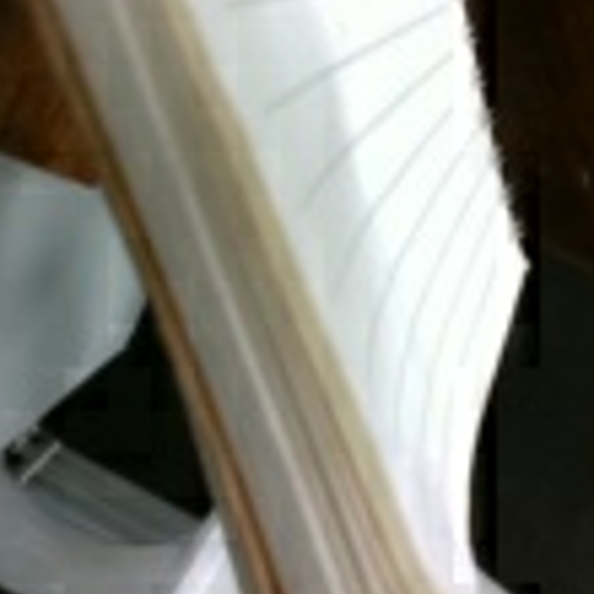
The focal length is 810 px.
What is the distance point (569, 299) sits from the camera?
0.62m

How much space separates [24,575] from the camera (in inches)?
12.40

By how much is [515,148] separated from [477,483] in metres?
0.41

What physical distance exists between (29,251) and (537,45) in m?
0.24

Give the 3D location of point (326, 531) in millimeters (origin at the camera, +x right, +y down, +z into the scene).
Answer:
(2, 19, 66)

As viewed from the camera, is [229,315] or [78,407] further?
[78,407]

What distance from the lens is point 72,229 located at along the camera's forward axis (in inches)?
16.58

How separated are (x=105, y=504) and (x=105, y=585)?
11.08 inches

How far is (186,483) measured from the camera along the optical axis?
2.285ft

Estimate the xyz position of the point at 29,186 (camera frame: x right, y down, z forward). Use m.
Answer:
(-0.114, -0.047, 0.360)

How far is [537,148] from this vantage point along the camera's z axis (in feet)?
1.15

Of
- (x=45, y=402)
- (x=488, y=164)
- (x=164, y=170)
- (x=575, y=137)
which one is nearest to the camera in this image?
(x=164, y=170)

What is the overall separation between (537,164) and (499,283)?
0.24 meters

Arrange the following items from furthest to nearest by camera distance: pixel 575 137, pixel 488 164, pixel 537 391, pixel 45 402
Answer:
pixel 537 391 > pixel 45 402 > pixel 575 137 > pixel 488 164

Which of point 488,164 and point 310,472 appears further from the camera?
point 488,164

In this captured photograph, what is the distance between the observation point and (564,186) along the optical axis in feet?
1.13

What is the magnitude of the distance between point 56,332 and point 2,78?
8.57 inches

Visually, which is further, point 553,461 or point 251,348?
point 553,461

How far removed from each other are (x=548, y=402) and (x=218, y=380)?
63.3cm

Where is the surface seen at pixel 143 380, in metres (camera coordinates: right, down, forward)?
(-0.127, 0.070, 0.680)

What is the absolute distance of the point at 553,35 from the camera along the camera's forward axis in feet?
0.98

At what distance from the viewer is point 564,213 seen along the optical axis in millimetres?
353

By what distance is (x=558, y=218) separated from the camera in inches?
14.04
